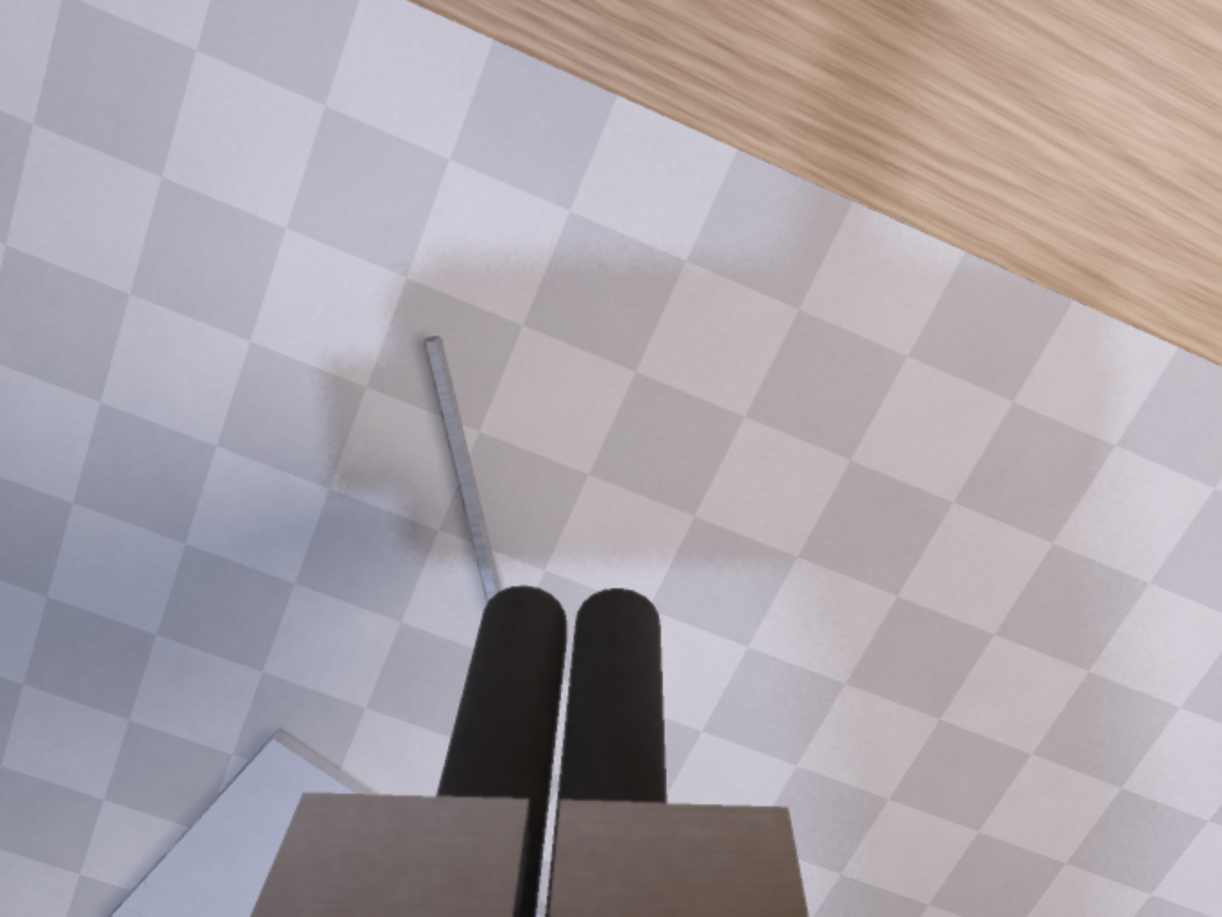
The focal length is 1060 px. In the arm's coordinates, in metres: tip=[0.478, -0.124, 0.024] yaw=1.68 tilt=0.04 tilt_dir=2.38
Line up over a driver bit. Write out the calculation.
Driver bit: at (461, 463)
Spot straight below the gripper: (579, 484)
Error right in the picture ≈ -0.021 m
Error up in the picture ≈ 0.005 m
Picture right, in the arm's axes = (cos(yaw), sin(yaw)) = (cos(1.68), sin(1.68)) = (-0.109, 0.994)
Picture up, in the arm's axes = (-sin(yaw), cos(yaw)) = (-0.994, -0.109)
Move = error right × picture right + error up × picture up = -0.021 × (-0.109, 0.994) + 0.005 × (-0.994, -0.109) = (-0.003, -0.021) m
New position = tip + move = (0.478, -0.124) + (-0.003, -0.021) = (0.475, -0.145) m
Distance to move = √((-0.003)² + (-0.021)²) = 0.021 m
Lined up to begin with (within 0.02 m)? 0.021 ≥ 0.02, so no
